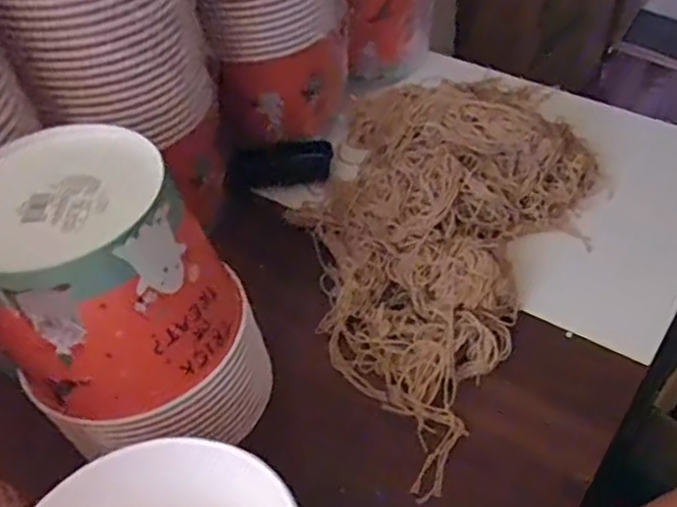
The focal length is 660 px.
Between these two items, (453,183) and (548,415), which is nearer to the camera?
(548,415)

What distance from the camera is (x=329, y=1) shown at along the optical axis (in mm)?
664

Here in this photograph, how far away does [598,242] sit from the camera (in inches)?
26.13

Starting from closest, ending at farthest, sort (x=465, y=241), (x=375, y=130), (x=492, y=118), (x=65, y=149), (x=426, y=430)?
1. (x=65, y=149)
2. (x=426, y=430)
3. (x=465, y=241)
4. (x=492, y=118)
5. (x=375, y=130)

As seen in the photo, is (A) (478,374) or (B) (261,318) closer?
(A) (478,374)

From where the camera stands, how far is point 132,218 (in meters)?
0.39

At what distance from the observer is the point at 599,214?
2.232 feet

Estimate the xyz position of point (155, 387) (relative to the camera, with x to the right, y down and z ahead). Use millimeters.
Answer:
(-118, 89, 441)

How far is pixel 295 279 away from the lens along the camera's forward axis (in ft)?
2.18

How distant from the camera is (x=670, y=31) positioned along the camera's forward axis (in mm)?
2170

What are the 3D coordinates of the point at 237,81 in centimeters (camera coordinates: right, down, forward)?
(-9.7, -16.9, 69.4)

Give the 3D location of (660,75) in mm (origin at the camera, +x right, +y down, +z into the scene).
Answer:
(1142, -629, 2283)

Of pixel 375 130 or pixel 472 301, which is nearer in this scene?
pixel 472 301

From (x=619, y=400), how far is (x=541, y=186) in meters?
0.23

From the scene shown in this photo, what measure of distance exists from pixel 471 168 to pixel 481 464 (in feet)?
0.95

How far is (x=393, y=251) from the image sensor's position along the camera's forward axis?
609mm

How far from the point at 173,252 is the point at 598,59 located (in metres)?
2.09

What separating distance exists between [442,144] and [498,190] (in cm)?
7.2

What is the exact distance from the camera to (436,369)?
520mm

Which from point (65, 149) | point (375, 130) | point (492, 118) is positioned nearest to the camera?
point (65, 149)

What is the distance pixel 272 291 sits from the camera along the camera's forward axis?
0.63 metres

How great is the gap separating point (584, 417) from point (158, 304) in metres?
0.34

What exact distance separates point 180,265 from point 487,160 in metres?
0.35
